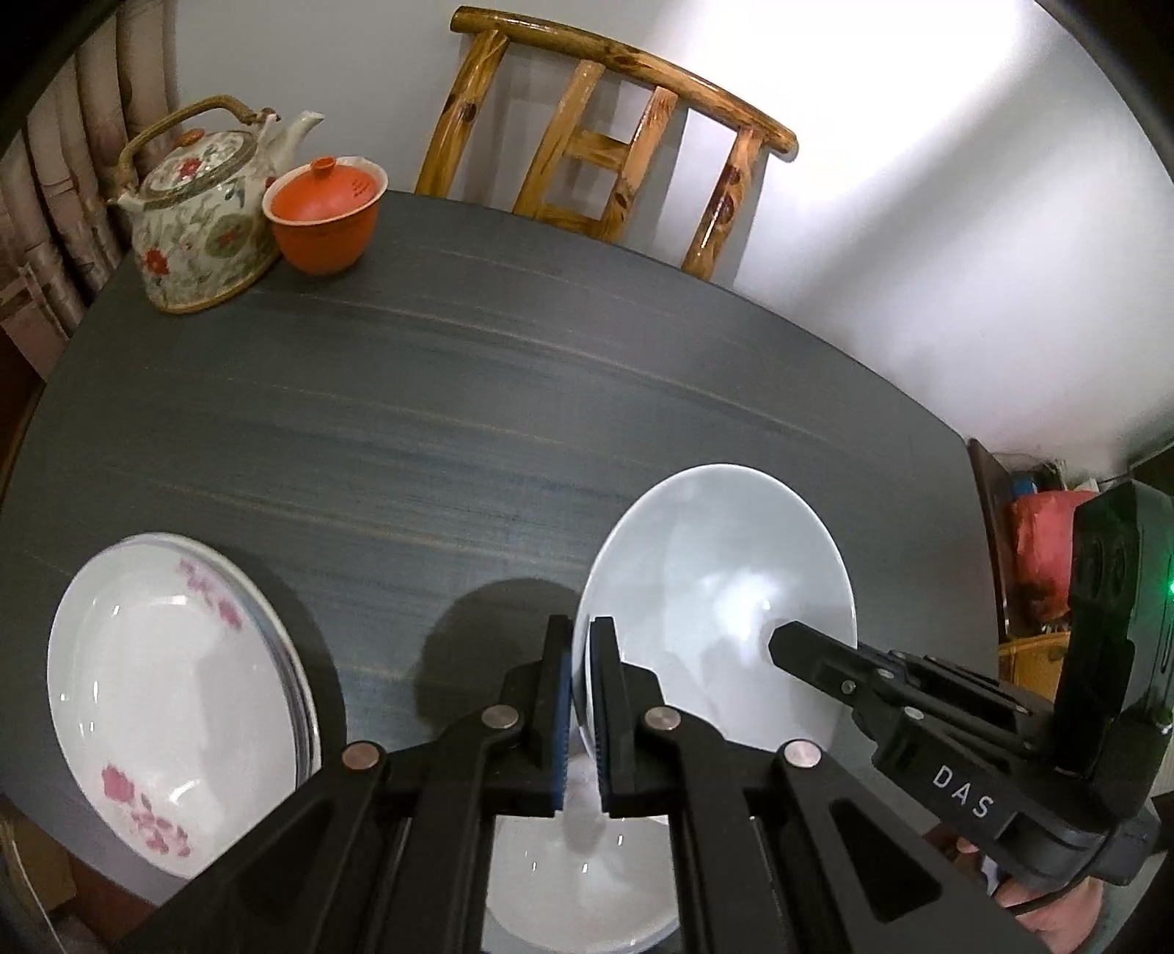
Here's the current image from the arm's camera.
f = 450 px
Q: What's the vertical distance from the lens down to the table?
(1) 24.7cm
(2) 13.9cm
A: (1)
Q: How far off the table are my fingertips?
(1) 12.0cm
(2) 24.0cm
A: (1)
